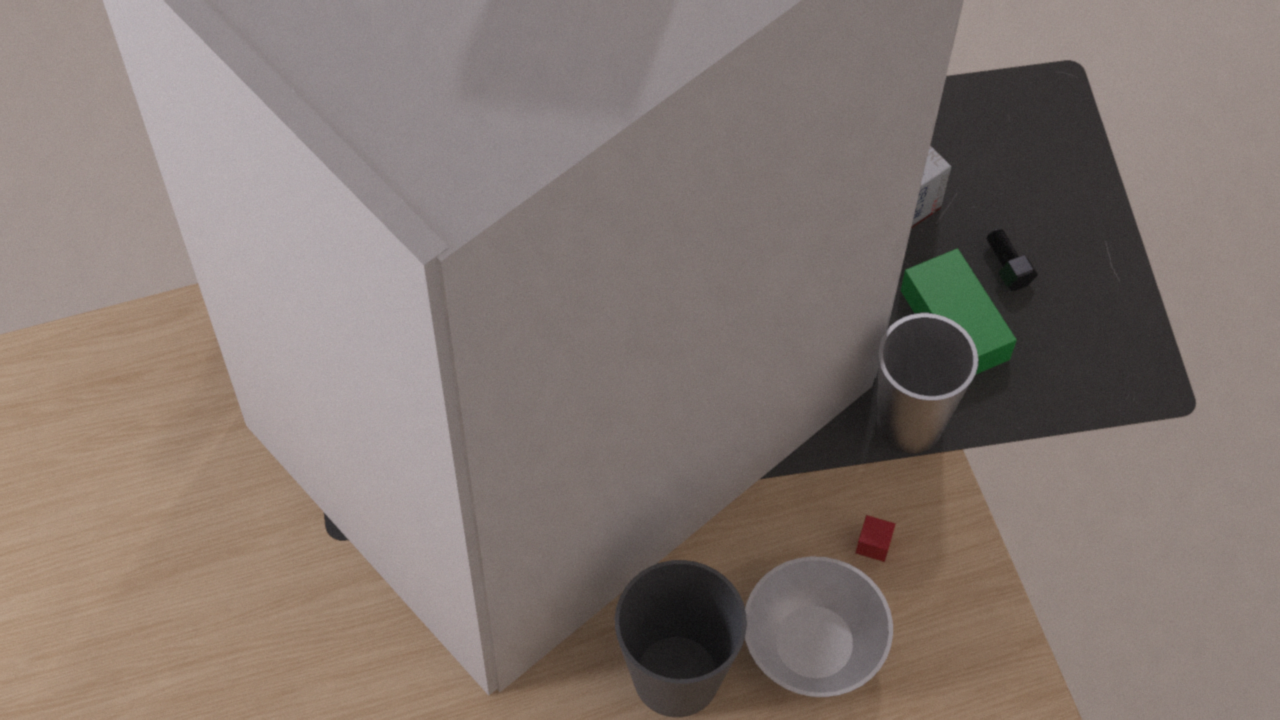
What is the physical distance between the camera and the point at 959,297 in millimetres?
1633

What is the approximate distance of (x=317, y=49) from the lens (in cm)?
104.5

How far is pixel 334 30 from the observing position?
41.37 inches

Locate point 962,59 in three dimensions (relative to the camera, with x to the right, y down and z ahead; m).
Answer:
(0.448, -0.417, 2.885)

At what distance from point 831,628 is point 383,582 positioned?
1.094 feet

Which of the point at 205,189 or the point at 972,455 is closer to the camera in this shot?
the point at 205,189

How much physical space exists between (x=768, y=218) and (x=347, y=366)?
26.5 cm

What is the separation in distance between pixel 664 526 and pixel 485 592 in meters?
0.203

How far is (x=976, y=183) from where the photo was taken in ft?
5.655

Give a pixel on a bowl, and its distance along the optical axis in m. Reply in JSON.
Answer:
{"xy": [818, 626], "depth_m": 1.528}

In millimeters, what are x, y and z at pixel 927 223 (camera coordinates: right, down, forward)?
(236, -112, 1704)

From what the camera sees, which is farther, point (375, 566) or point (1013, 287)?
point (1013, 287)

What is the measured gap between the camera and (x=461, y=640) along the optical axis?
145.9 cm

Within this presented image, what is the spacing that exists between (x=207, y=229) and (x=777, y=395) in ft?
1.393

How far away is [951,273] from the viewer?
1.643m

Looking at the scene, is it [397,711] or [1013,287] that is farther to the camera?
[1013,287]

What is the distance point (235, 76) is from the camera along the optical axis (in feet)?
3.409

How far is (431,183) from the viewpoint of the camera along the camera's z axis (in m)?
1.007
